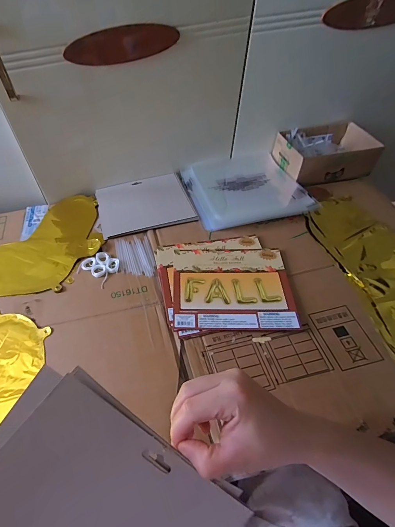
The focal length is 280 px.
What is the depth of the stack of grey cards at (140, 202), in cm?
62.9
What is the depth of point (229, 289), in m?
0.479
